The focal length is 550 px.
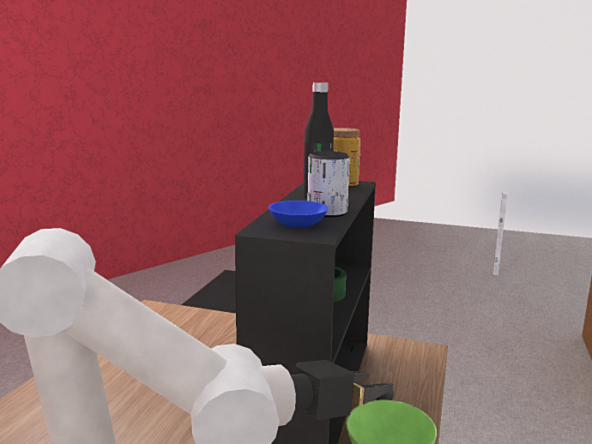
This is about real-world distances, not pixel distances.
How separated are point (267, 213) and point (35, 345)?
18.11 inches

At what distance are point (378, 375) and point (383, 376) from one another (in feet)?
0.033

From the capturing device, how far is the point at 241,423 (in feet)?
2.073

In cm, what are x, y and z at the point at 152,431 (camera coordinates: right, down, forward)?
(-27.8, 40.6, 107.9)

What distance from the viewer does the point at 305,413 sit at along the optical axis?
0.922 meters

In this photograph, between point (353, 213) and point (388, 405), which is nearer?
point (353, 213)

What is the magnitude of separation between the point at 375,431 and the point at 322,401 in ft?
1.330

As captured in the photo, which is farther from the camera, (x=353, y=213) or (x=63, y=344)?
(x=353, y=213)

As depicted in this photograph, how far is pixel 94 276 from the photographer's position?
0.666 m

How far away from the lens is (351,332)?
1408mm

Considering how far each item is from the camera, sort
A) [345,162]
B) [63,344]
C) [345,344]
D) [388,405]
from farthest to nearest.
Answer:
[345,344]
[388,405]
[345,162]
[63,344]

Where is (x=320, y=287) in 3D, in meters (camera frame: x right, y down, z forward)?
(0.038, 0.102, 0.856)

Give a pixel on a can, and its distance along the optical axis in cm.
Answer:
[329,181], 96.6 cm

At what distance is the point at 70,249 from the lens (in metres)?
0.660

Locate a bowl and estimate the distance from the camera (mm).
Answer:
(391, 433), 1066 mm

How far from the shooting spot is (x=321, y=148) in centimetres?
108.8

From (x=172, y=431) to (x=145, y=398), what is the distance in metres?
0.138

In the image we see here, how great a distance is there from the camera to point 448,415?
2.441 m

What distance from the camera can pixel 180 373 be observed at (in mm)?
642
